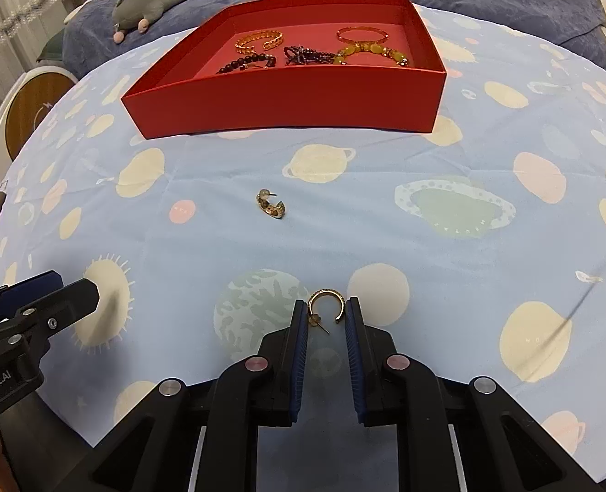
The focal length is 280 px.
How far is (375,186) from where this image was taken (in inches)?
6.08

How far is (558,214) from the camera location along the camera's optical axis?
12.4 centimetres

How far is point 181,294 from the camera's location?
5.63 inches

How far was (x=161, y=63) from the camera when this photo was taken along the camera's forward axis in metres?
0.206

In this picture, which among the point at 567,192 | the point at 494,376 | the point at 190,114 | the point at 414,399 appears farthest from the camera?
the point at 190,114

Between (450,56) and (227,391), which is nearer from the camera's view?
(227,391)

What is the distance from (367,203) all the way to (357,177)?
0.020 m

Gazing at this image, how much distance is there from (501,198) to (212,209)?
0.174 m

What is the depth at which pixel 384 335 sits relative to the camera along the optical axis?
93 millimetres

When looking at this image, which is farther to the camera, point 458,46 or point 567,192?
point 458,46

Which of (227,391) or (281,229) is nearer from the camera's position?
(227,391)

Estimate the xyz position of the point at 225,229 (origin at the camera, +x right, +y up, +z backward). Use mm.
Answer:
(-44, 9, -157)

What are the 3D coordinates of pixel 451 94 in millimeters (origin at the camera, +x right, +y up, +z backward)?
(120, 126, -187)

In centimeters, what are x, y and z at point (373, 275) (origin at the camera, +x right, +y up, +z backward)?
(3.3, -1.4, -13.1)

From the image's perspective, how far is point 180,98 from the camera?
172mm

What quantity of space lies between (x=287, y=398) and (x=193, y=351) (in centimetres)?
7.7

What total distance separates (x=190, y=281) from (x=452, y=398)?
0.134 m

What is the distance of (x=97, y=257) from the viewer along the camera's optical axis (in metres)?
0.167

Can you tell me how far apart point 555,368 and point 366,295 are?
10.9 centimetres

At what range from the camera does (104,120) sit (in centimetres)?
26.8

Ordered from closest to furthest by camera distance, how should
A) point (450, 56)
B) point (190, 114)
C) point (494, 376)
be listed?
1. point (494, 376)
2. point (190, 114)
3. point (450, 56)

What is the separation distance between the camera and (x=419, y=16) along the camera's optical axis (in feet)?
0.581

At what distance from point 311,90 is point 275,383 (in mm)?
158
